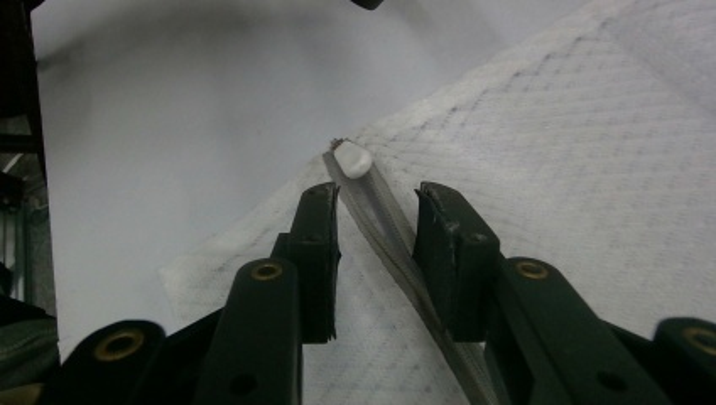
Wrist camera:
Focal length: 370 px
the surface at (353, 36) distance from lens (inches): 6.9
depth to the surface at (154, 41) (inches): 8.0
nearest to cam (the surface at (70, 113)|the surface at (512, 108)): surface at (512, 108)
distance camera to the surface at (581, 149) (inches): 5.0
depth reading for the surface at (134, 253) (inches): 6.1
3D distance between the surface at (237, 323) and the surface at (154, 41) (inches): 8.1
